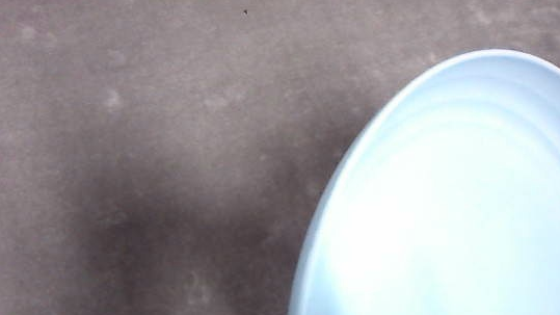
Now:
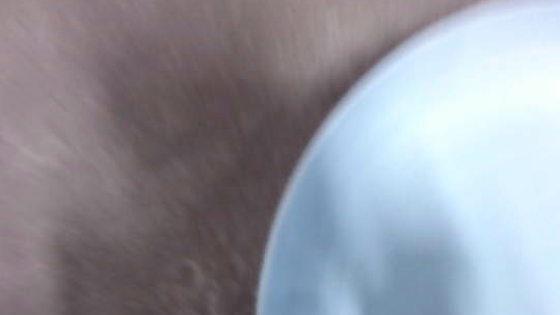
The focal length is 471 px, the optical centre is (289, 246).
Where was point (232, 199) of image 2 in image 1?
[213, 239]
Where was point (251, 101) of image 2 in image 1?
[223, 189]
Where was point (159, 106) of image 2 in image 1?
[173, 191]
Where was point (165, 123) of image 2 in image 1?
[176, 200]
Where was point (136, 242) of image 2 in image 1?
[160, 262]
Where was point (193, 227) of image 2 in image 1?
[192, 253]
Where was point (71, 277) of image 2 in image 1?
[123, 280]
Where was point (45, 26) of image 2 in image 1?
[108, 147]
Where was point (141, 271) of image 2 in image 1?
[163, 277]
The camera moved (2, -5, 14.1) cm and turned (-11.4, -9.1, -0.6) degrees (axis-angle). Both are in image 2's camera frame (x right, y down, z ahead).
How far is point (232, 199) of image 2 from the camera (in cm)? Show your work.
In image 1: (213, 239)
Lens distortion: small
With the camera's turn undone = (213, 239) rotated by (11.4, 9.1, 0.6) degrees = (288, 144)
Shift in x = 288 − 232 = 56 px
Pixels from centre = 288 − 289 = -1 px
Depth = (focal length × move right − pixels from centre × move ahead) ÷ shift = (471 × 2 − (-1) × 14.1) ÷ 56 = (942 − (-14.1)) ÷ 56 = 956.1 ÷ 56 = 17.1 cm
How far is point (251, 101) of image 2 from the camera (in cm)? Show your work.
In image 1: (223, 189)
Lens distortion: small
With the camera's turn undone = (223, 189) rotated by (11.4, 9.1, 0.6) degrees = (298, 91)
Shift in x = 298 − 251 = 47 px
Pixels from centre = 298 − 289 = 9 px
Depth = (focal length × move right − pixels from centre × move ahead) ÷ shift = (471 × 2 − 9 × 14.1) ÷ 47 = (942 − 126.9) ÷ 47 = 815.1 ÷ 47 = 17.3 cm
